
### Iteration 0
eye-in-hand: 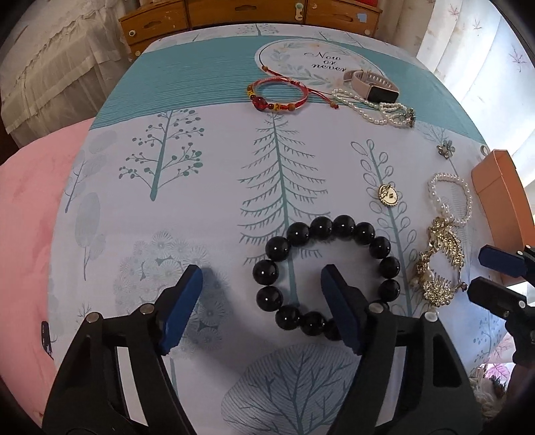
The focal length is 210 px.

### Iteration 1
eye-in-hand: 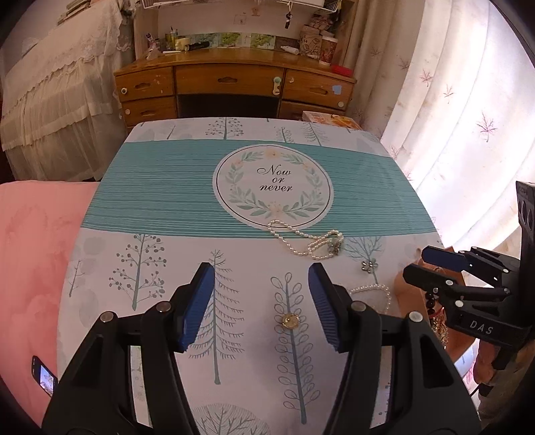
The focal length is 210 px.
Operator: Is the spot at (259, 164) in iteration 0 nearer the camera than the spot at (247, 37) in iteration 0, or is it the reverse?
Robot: spot at (259, 164) in iteration 0

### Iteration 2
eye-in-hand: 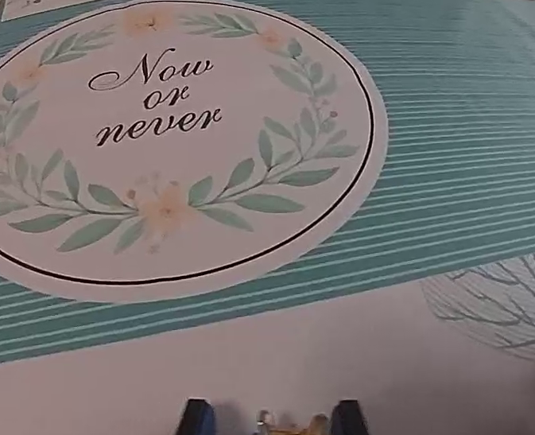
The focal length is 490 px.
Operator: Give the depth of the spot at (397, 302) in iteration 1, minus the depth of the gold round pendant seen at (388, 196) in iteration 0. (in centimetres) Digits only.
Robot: 8.4

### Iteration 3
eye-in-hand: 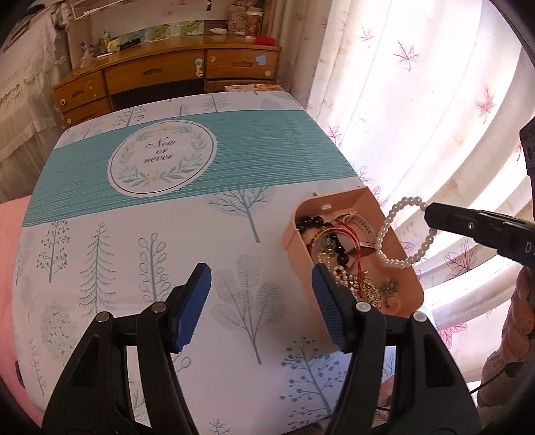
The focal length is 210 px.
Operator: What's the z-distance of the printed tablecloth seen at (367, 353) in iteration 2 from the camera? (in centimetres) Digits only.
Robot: 14.2

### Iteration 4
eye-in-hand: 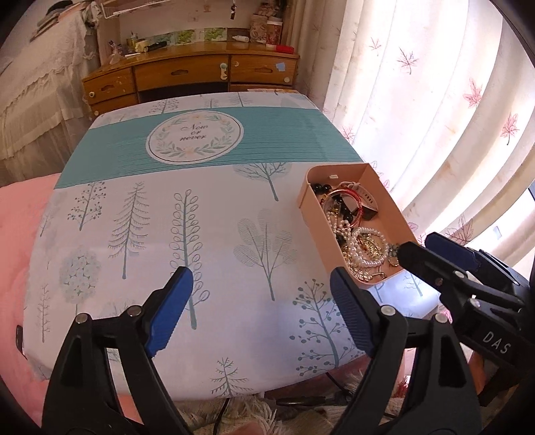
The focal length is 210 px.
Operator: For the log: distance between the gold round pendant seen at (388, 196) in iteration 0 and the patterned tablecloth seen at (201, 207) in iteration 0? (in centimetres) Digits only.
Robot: 14.4
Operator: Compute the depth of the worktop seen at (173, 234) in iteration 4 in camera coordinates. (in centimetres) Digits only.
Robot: 24.7

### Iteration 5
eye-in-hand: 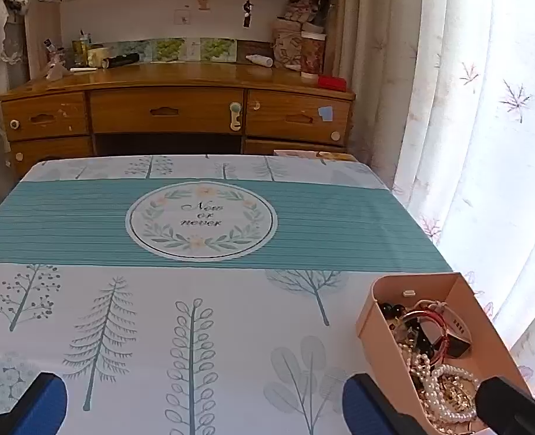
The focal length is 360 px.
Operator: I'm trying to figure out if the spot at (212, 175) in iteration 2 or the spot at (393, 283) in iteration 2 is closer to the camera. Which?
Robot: spot at (393, 283) in iteration 2
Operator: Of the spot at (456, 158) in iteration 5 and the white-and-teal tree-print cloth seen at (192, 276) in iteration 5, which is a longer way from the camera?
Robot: spot at (456, 158) in iteration 5
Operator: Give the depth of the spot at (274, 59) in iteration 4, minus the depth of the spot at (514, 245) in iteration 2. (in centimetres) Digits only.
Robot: 64.3
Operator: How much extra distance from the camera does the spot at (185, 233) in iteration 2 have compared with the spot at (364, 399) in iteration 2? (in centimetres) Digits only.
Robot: 3.3
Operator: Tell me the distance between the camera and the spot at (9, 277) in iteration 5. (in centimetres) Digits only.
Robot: 33.9
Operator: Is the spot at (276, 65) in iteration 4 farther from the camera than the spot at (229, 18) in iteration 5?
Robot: no
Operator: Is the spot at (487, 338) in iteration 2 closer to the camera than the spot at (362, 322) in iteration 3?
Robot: no
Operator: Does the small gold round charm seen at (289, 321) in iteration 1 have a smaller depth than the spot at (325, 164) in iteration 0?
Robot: no
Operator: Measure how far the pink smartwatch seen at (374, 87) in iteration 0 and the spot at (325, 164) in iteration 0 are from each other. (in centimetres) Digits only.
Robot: 13.0
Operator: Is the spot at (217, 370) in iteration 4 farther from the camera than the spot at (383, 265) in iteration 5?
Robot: no
